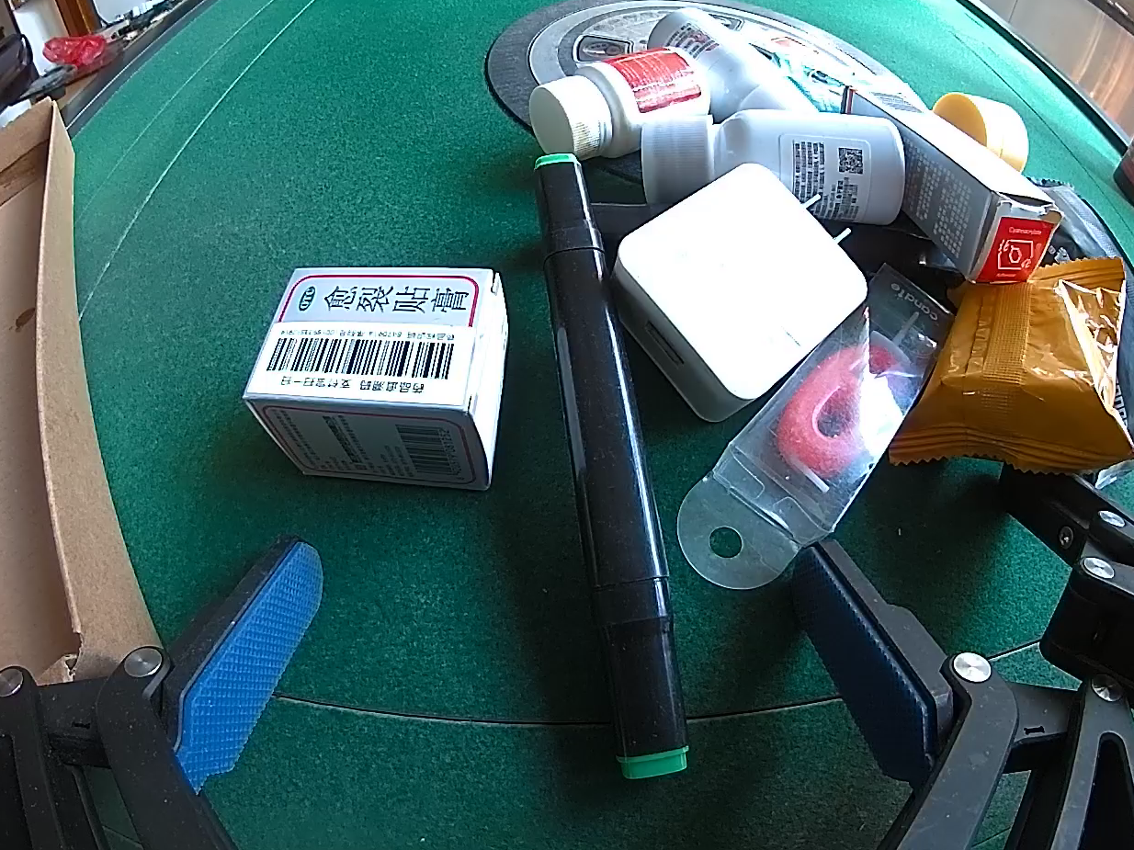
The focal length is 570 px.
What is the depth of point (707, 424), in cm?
13.1
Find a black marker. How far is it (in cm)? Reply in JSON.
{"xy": [611, 456], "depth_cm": 10.5}
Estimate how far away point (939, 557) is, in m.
0.112
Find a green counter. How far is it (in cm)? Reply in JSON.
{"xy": [345, 97], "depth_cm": 21.8}
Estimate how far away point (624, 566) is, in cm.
9.7
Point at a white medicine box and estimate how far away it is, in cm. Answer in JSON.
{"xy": [381, 373], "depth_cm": 9.7}
